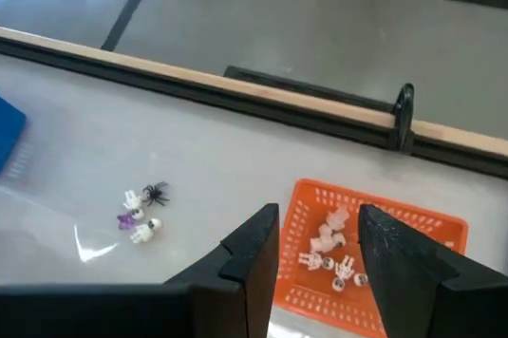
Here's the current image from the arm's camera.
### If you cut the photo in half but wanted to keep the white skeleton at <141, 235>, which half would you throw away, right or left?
right

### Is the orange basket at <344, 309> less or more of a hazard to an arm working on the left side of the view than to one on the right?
less

